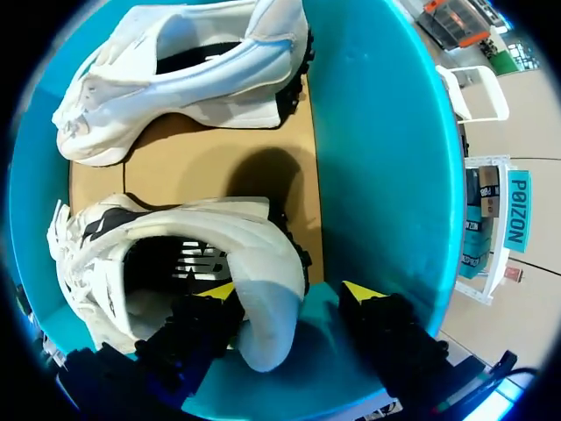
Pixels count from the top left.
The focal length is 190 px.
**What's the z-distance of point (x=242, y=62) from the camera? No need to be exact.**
About 7 cm from the camera.

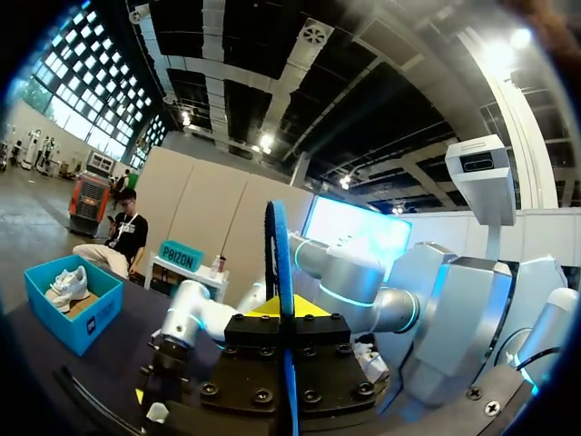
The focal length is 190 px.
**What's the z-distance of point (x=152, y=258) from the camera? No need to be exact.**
About 143 cm from the camera.

